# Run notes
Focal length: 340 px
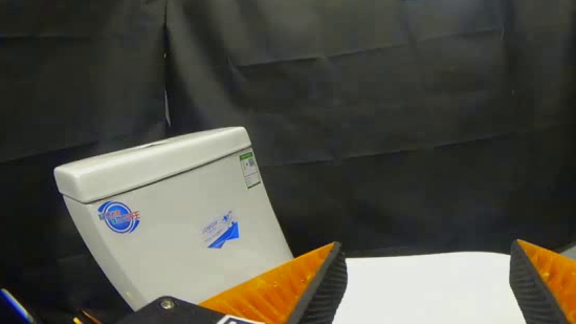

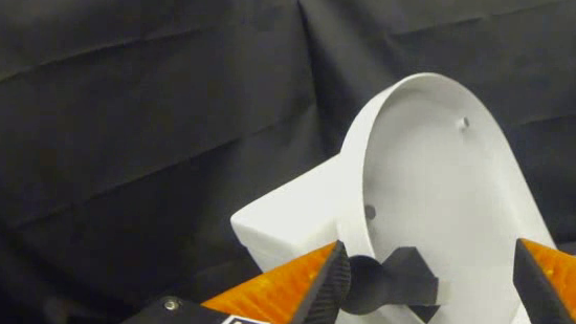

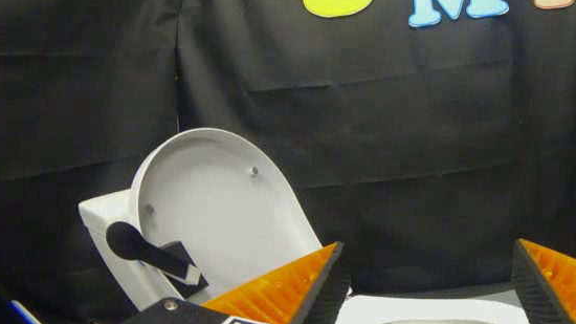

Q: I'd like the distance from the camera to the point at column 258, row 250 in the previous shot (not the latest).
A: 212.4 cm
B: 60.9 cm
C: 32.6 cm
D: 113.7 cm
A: C
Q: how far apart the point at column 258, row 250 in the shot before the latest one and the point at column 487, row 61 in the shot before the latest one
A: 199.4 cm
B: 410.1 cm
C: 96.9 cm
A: C
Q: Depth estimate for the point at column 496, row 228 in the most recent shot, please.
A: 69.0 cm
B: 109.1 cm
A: B
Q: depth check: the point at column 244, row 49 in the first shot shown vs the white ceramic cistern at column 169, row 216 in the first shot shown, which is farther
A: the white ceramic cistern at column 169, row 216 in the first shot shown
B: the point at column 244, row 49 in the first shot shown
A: B
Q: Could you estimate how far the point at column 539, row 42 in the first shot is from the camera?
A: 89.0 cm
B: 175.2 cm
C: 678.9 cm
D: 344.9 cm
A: A
